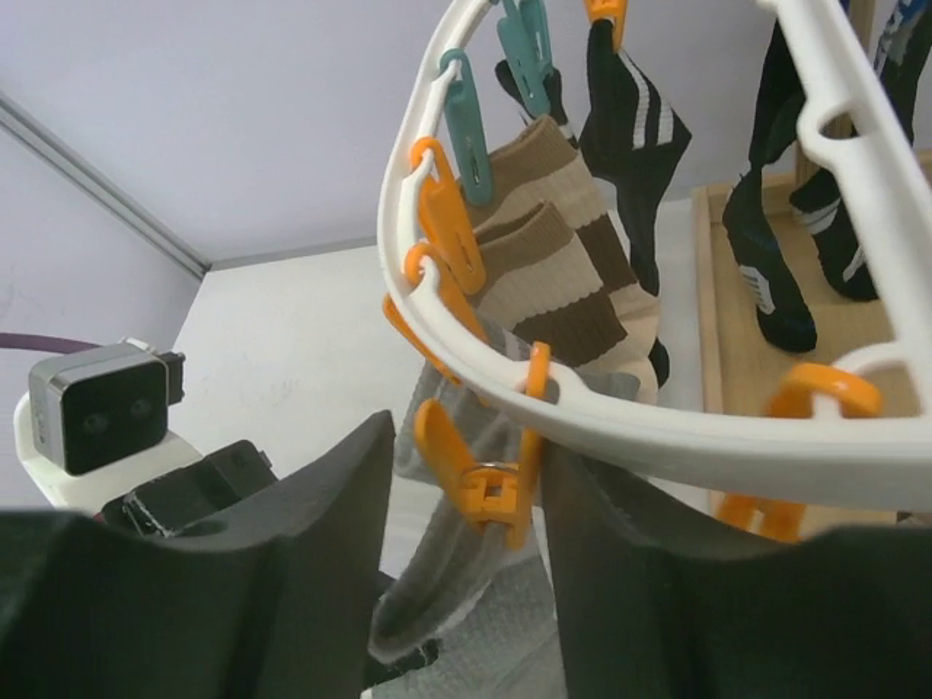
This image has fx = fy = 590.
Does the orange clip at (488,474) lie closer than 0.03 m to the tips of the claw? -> Yes.
